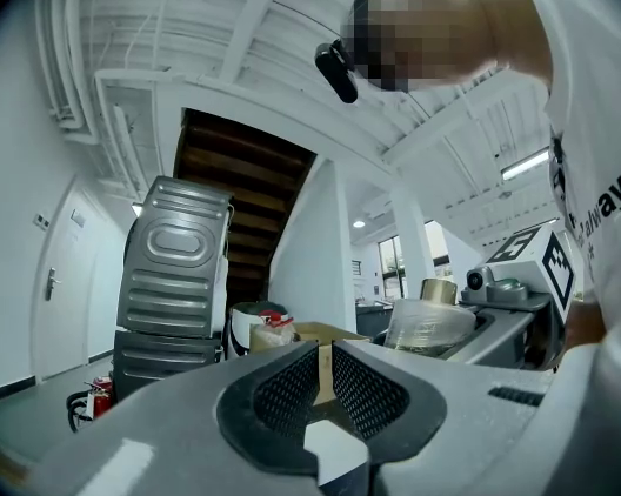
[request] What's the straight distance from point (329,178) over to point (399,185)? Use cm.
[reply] Just about 88.2 cm.
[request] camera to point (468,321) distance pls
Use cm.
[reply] Looks like 9.7 cm.
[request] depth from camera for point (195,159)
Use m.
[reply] Looks like 1.378 m.
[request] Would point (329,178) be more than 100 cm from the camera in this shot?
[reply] Yep
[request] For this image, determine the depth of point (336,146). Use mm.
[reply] It's roughly 1440 mm from the lens.
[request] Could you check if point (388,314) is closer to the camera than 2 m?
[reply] Yep
